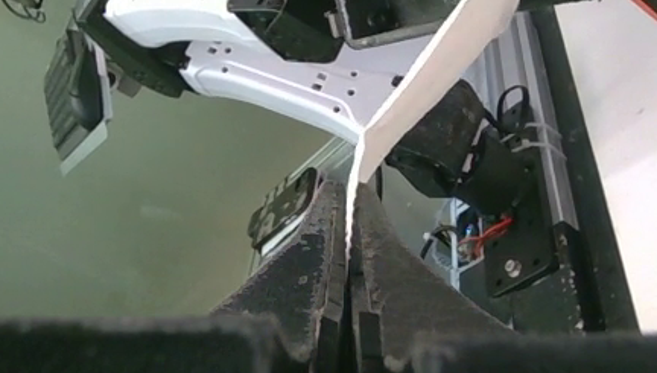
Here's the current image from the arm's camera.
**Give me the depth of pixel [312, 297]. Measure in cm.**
8.4 centimeters.

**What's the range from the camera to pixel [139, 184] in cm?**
That's 121.0 centimeters.

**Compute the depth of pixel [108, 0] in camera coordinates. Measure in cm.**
About 53.2 centimeters.

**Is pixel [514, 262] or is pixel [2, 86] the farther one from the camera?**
That would be pixel [2, 86].

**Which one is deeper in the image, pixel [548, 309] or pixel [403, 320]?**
Pixel [548, 309] is further away.

